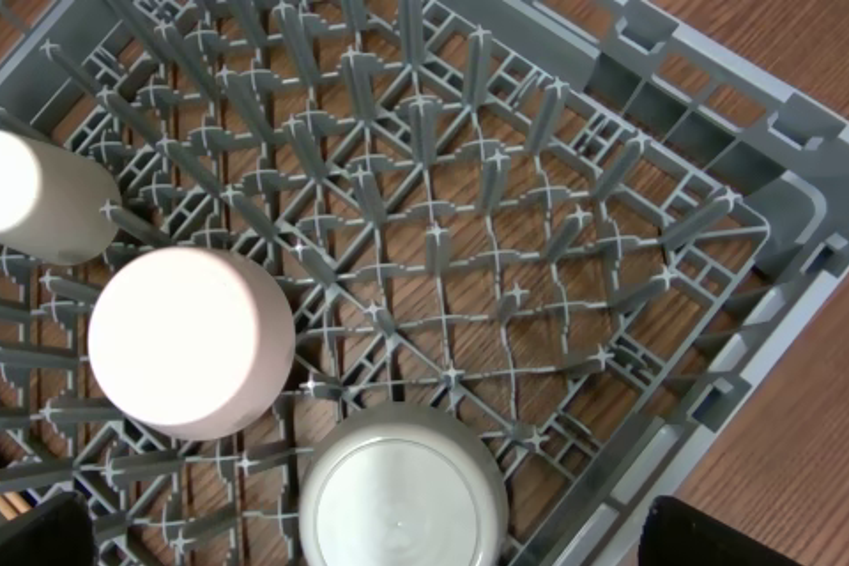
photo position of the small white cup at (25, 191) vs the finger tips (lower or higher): higher
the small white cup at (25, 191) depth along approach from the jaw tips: 233 mm
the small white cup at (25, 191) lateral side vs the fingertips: left
